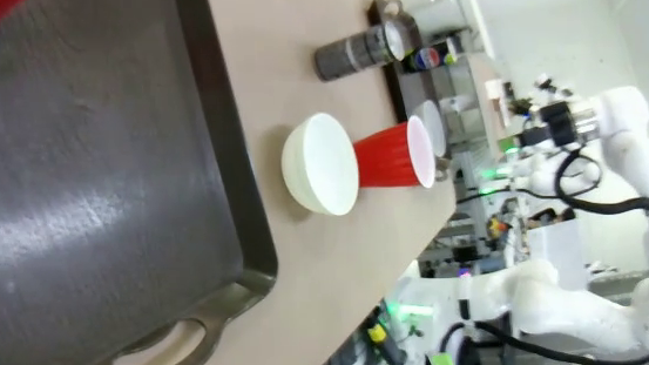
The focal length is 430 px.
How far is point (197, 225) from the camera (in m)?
0.364
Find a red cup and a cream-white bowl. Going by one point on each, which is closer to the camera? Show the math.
Red cup: pixel (394, 157), depth ≈ 50.8 cm
Cream-white bowl: pixel (319, 161), depth ≈ 44.6 cm
Comparison: 44.6 < 50.8
Answer: cream-white bowl
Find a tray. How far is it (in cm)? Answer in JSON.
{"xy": [93, 217], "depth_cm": 28.1}
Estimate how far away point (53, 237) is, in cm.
25.3
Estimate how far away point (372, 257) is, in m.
0.617
